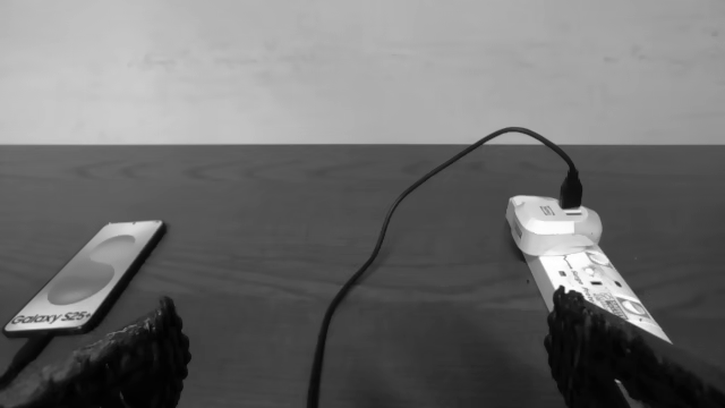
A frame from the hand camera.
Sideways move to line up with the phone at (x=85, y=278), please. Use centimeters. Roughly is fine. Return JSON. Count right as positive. {"right_cm": -27}
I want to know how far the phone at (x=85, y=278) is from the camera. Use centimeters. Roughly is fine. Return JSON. {"estimate_cm": 35}
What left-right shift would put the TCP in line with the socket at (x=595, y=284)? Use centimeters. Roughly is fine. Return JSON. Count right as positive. {"right_cm": 18}
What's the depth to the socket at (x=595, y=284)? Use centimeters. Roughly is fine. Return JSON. {"estimate_cm": 29}
